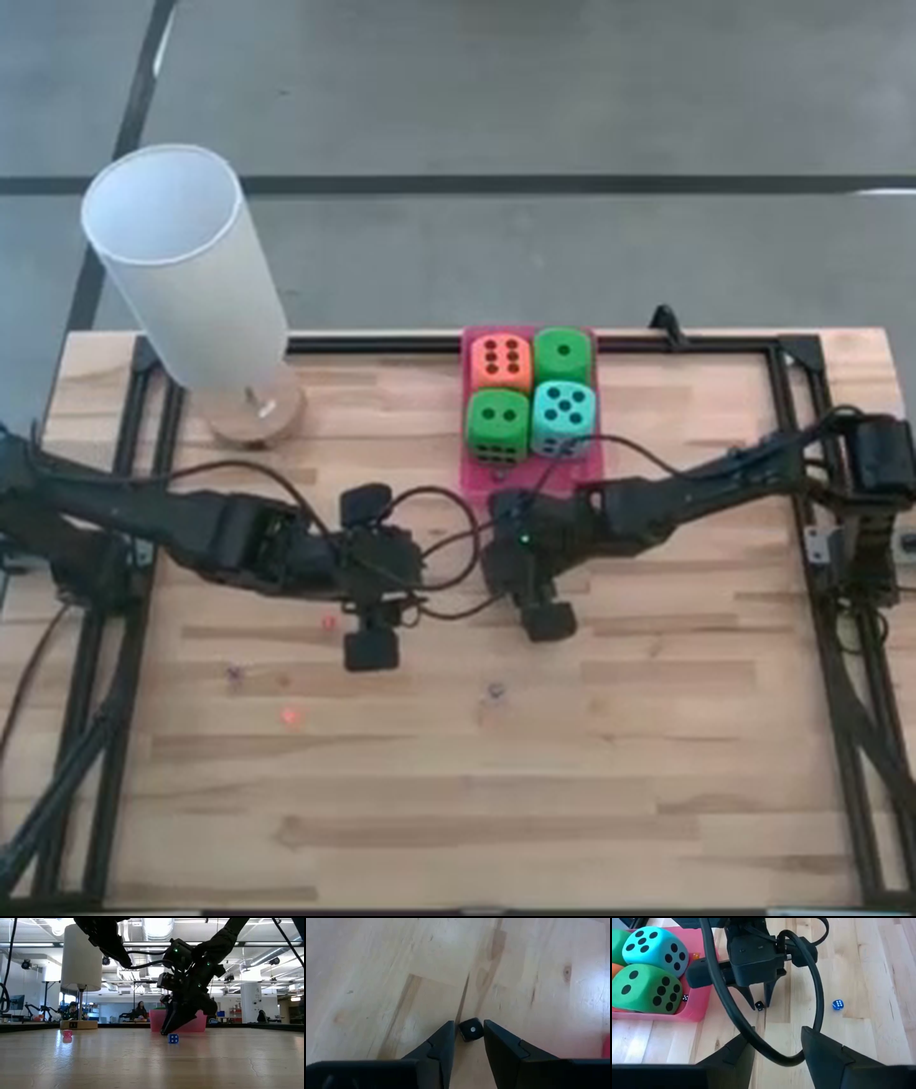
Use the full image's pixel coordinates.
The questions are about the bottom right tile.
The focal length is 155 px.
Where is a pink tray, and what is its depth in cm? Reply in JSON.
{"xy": [695, 1010], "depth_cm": 26.3}
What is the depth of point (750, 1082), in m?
0.24
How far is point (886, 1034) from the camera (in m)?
0.24
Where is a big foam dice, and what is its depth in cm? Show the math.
Position in the image: (645, 989)
Endpoints: (645, 1012), (648, 964)
Apparent size = √((648 - 645)² + (1012 - 964)²) = 48 px
Actual size ≈ 8.1 cm
Distance = focal length × actual size / apparent size = 155 × 8.1 / 48 = 26.2 cm
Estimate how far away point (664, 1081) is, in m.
0.04
